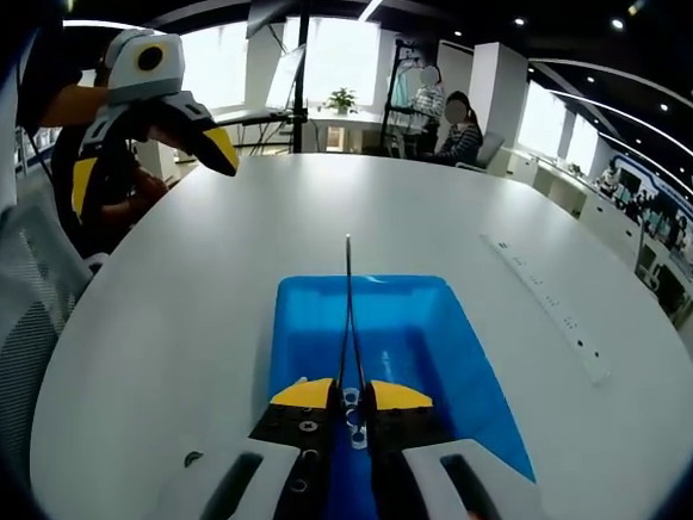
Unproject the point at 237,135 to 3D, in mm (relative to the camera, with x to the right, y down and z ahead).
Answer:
(-1851, -2127, 3637)

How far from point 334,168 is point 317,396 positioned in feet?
1.782

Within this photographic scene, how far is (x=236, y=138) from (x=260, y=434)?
458.6cm

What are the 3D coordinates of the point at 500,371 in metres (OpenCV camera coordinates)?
(0.129, 0.093, 0.168)

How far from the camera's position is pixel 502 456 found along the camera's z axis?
8.3 cm

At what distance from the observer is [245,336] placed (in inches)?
7.20

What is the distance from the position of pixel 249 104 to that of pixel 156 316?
4.476 m

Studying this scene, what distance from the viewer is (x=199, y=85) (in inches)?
116.93

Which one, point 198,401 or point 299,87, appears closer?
point 198,401

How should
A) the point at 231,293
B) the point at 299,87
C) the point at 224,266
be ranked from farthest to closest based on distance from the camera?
the point at 299,87 → the point at 224,266 → the point at 231,293

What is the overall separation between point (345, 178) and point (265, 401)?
1.497 feet

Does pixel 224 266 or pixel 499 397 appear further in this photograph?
pixel 224 266

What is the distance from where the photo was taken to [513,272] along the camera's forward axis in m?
0.287

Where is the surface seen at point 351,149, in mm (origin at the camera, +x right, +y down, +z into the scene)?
(55, -1439, 3071)

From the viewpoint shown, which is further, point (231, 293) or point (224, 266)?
point (224, 266)

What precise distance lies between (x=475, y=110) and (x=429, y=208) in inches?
164.11

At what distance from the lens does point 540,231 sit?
42.3 cm

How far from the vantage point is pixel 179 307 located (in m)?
0.196

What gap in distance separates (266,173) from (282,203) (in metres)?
0.173

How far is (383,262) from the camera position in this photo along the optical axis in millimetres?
278

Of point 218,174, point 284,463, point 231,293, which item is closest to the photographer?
point 284,463

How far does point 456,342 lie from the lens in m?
0.152

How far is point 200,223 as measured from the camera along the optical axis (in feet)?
1.045
